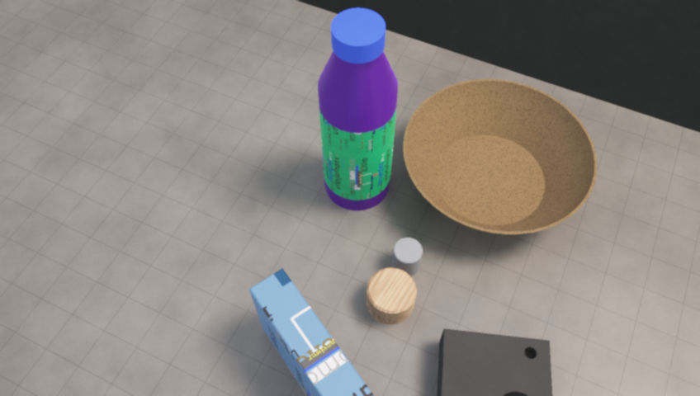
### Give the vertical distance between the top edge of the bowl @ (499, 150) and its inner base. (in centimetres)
3.5

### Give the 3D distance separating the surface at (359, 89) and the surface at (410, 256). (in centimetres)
12.1

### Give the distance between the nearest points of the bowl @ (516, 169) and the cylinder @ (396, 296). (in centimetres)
4.6

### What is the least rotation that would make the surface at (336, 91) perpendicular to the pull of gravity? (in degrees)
69

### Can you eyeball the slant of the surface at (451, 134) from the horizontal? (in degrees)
51

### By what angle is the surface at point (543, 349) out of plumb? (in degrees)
90

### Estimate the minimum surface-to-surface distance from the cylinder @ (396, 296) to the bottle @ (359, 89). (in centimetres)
5.9

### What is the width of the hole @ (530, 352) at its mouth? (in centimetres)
0.7

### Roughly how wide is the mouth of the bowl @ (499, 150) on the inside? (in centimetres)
13.1

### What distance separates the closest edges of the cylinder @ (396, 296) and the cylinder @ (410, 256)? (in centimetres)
0.5

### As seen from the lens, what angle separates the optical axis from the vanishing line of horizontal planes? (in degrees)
58

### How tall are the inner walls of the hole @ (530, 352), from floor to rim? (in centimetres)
0.7

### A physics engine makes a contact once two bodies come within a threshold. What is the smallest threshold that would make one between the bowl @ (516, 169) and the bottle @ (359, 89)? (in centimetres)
0.8

